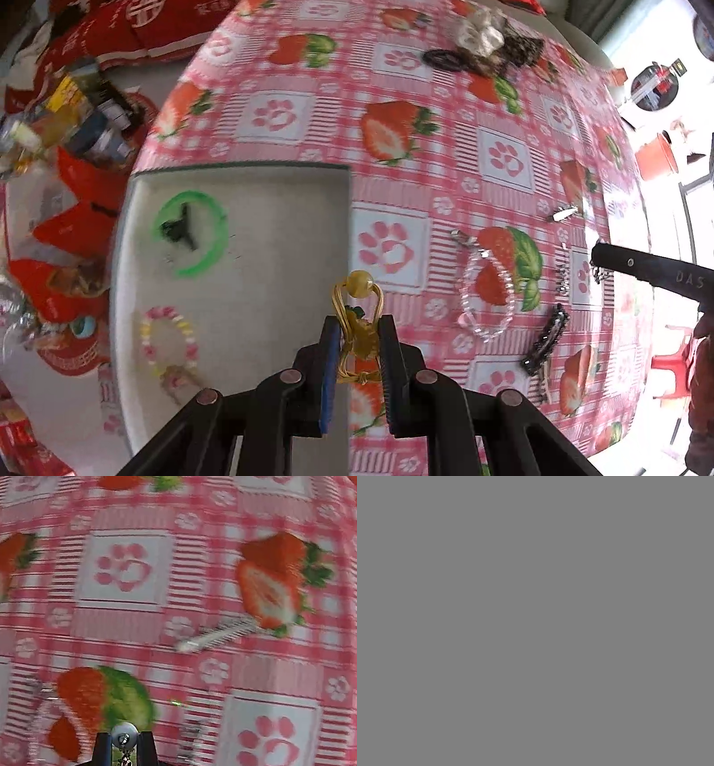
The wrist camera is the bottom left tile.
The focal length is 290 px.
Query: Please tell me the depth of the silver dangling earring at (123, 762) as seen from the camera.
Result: 0.115 m.
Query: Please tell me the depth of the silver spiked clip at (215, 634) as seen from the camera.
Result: 0.203 m.
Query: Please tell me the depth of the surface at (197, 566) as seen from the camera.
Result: 0.227 m.
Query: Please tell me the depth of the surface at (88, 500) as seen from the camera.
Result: 0.258 m.
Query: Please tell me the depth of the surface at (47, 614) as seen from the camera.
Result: 0.230 m.
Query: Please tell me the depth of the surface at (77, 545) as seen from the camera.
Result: 0.245 m.
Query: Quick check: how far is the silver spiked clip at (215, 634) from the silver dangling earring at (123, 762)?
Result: 0.115 m.
